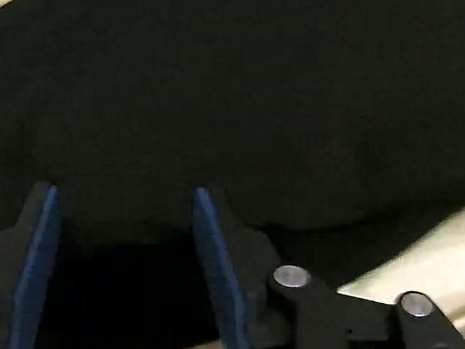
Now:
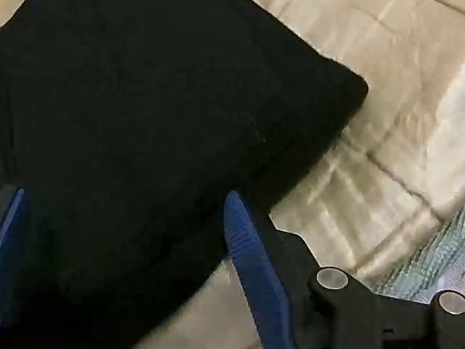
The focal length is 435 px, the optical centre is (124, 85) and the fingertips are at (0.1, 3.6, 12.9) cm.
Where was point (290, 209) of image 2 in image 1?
out of view
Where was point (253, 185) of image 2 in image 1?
[454, 175]
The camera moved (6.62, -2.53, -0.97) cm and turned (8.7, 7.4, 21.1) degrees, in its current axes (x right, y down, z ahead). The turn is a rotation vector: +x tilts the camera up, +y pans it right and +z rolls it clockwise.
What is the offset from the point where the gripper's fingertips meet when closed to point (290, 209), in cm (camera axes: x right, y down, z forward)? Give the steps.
Match in image 1: out of view, so can't triangulate
Depth by eye ≈ 12.2 cm
Right of the camera ≈ 5.1 cm
Down from the camera ≈ 3.8 cm
From the fingertips = (right, down, depth) − fingertips = (5.1, 3.8, 12.2) − (0.1, 3.6, 12.9) = (5.0, 0.2, -0.7) cm
Between the fingers? maybe
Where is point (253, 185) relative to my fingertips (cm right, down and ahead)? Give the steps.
Match in image 1: (454, 175)
Lens distortion: too large to triangulate
Depth by eye ≈ 12.4 cm
Right of the camera ≈ 3.9 cm
Down from the camera ≈ 3.0 cm
From the fingertips = (right, down, depth) − fingertips = (3.9, 3.0, 12.4) − (0.1, 3.6, 12.9) = (3.8, -0.6, -0.5) cm
Between the fingers? maybe
